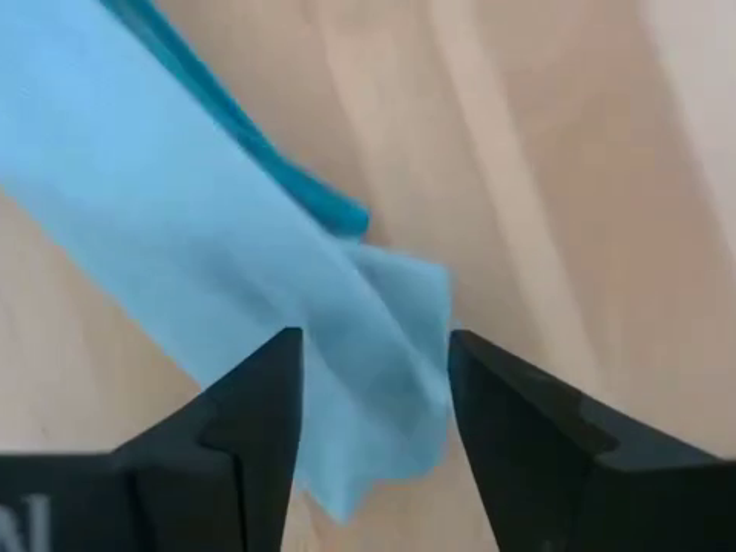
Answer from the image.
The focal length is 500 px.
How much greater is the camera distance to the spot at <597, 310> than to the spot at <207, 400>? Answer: 7.1 cm
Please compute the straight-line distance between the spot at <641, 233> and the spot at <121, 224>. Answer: 14.4 cm
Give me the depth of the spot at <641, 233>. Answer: 14.3 cm
